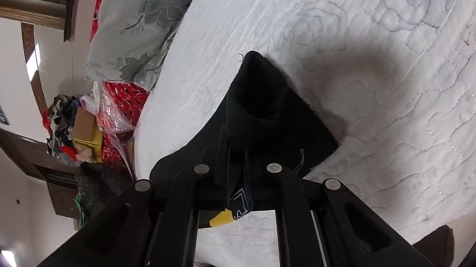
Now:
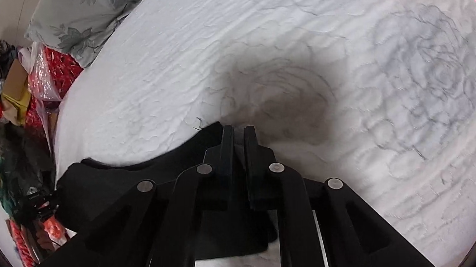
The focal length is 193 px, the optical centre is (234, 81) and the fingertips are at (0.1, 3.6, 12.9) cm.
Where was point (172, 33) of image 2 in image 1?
[218, 24]
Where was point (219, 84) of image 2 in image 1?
[263, 40]
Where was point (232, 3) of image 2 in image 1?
out of view
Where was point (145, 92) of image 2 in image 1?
[209, 76]
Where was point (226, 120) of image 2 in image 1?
[274, 62]
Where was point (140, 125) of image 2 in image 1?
[211, 102]
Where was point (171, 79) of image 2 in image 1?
[227, 55]
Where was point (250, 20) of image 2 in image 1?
out of view
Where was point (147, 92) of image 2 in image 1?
[211, 75]
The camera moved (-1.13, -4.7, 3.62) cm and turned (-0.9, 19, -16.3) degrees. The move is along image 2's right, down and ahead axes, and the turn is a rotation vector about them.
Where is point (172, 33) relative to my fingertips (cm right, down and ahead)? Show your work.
In image 1: (218, 24)
Lens distortion: small
With the camera's turn undone = (218, 24) rotated by (0.9, -19, 16.3) degrees = (169, 5)
Parallax in y = 5 − 33 = -28 px
Pixels from centre = 5 − 81 = -76 px
Depth = (focal length × move down − pixels from centre × move ahead) ÷ parallax = (193 × (-4.7) − (-76) × 3.62) ÷ (-28) = (-907.1 − (-275.12)) ÷ (-28) = -631.98 ÷ (-28) = 22.6 cm
Right of the camera ≈ -7.8 cm
Down from the camera ≈ -5.9 cm
From the fingertips = (right, down, depth) − fingertips = (-7.8, -5.9, 22.6) − (0.1, 3.6, 12.9) = (-7.9, -9.5, 9.7) cm
Between the fingers? no
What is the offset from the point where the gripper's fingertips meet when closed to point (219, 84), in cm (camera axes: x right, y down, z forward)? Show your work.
In image 1: (263, 40)
Lens distortion: small
With the camera's turn undone = (263, 40) rotated by (0.9, -19, 16.3) degrees = (210, 38)
Parallax in y = 38 − 84 = -46 px
Pixels from centre = 38 − 81 = -43 px
Depth = (focal length × move down − pixels from centre × move ahead) ÷ parallax = (193 × (-4.7) − (-43) × 3.62) ÷ (-46) = (-907.1 − (-155.66)) ÷ (-46) = -751.44 ÷ (-46) = 16.3 cm
Right of the camera = (x − centre x) × depth ÷ focal length = (219 − 234) × 16.3 ÷ 193 = -1.3 cm
Down from the camera = (y − centre y) × depth ÷ focal length = (84 − 81) × 16.3 ÷ 193 = 0.3 cm
From the fingertips = (right, down, depth) − fingertips = (-1.3, 0.3, 16.3) − (0.1, 3.6, 12.9) = (-1.4, -3.3, 3.4) cm
Between the fingers? no
